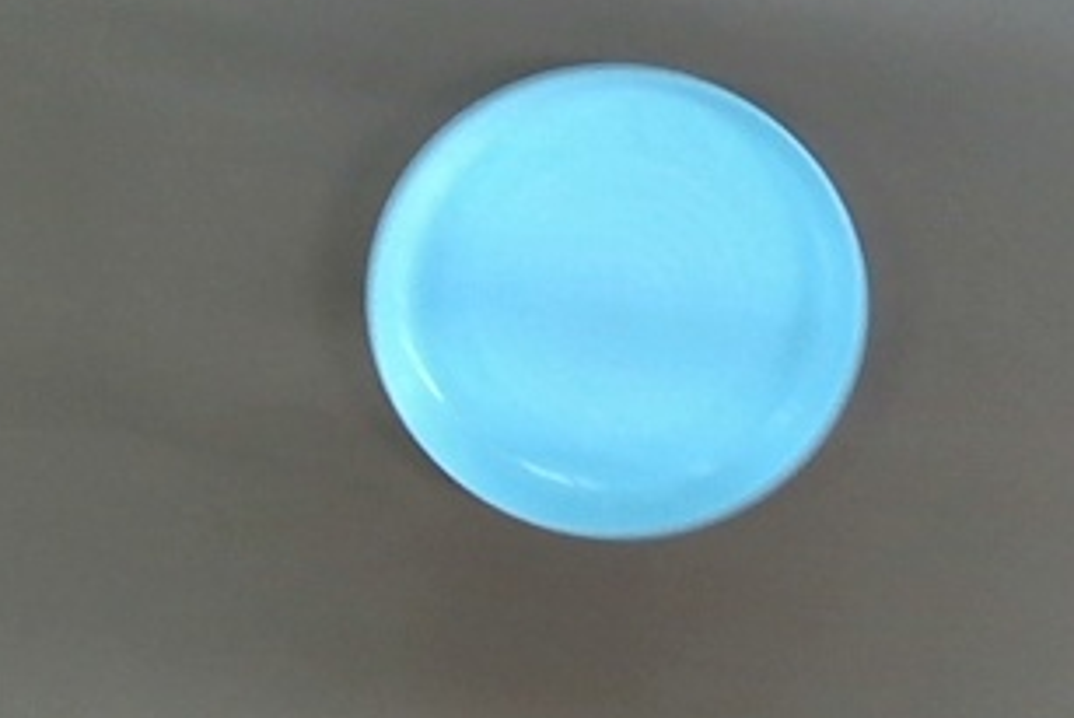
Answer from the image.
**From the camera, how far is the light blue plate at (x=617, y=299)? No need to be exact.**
About 52 cm

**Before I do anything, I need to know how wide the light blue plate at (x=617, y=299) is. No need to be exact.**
About 19 cm

